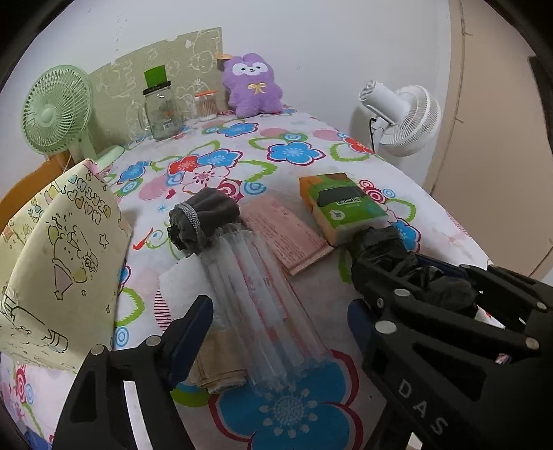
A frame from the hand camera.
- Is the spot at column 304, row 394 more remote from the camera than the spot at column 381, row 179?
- no
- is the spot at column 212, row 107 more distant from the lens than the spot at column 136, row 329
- yes
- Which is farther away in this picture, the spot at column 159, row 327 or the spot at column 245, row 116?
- the spot at column 245, row 116
